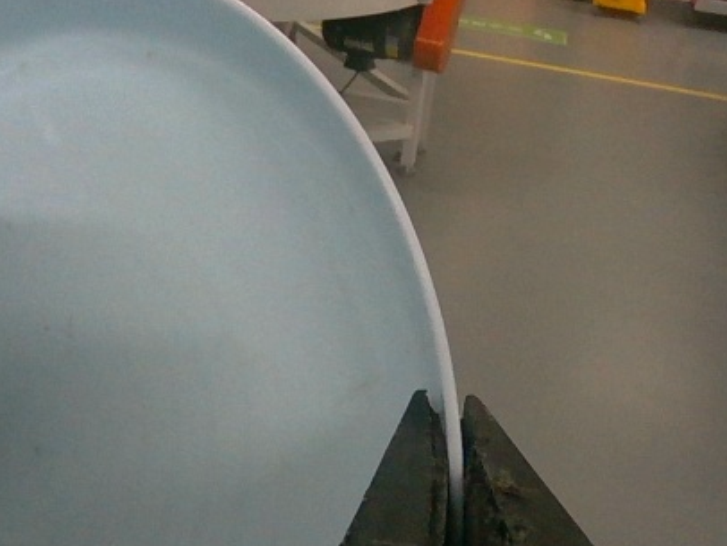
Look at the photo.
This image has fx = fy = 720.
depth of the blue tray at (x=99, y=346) 13.4 centimetres
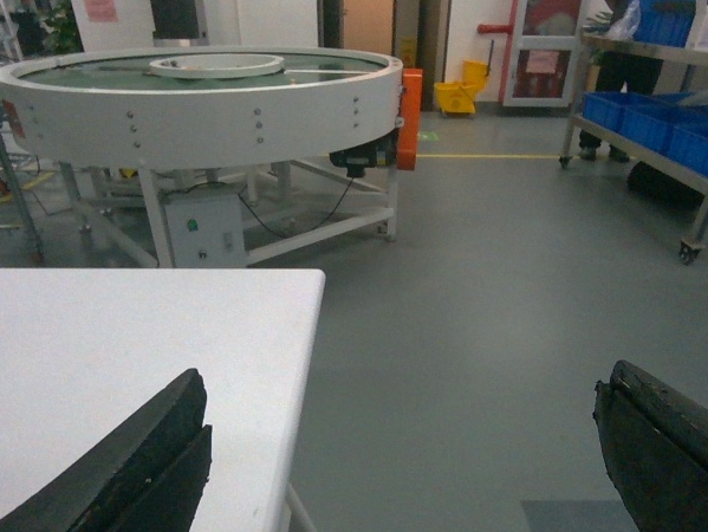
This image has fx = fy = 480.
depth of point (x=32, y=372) 48.7 centimetres
